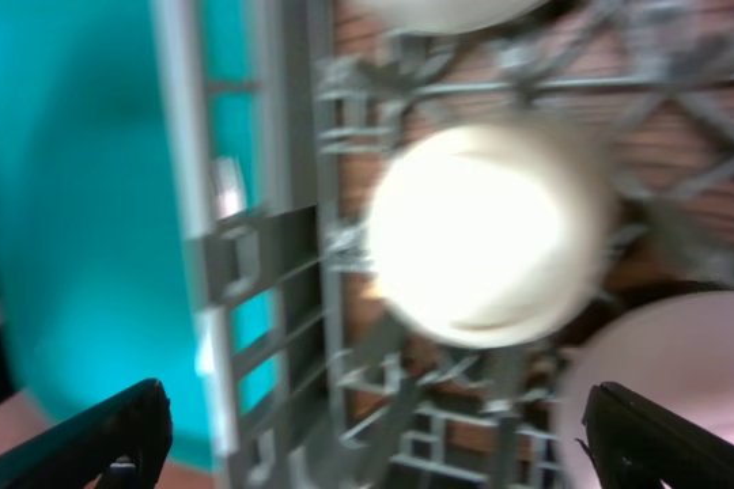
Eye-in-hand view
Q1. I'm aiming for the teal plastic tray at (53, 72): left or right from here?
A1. left

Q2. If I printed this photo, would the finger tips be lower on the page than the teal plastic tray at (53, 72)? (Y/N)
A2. Y

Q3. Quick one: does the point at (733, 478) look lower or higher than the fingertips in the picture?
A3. lower

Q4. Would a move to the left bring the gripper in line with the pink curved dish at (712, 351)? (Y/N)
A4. N

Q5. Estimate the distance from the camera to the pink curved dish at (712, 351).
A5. approximately 130 millimetres

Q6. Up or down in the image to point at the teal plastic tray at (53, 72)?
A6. up

